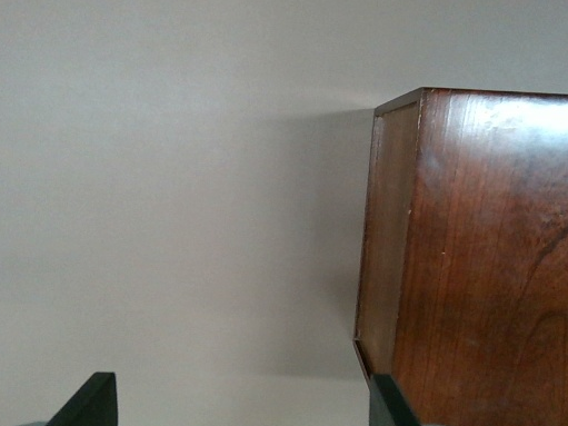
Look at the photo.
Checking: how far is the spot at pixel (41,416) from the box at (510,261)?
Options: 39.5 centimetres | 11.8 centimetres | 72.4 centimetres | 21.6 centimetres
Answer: 72.4 centimetres
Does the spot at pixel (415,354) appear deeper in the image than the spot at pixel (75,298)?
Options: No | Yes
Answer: No
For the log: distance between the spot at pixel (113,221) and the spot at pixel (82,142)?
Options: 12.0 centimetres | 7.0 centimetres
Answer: 12.0 centimetres
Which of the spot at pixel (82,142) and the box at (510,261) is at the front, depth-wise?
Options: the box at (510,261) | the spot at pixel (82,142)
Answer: the box at (510,261)
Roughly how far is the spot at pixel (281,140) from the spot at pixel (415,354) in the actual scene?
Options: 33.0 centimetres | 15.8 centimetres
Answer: 33.0 centimetres
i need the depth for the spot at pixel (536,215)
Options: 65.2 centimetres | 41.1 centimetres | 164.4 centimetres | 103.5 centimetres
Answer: 41.1 centimetres
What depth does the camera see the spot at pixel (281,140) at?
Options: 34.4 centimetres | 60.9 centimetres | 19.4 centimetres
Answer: 60.9 centimetres
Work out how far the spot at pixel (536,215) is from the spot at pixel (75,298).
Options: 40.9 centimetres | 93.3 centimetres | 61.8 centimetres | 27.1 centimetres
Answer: 61.8 centimetres
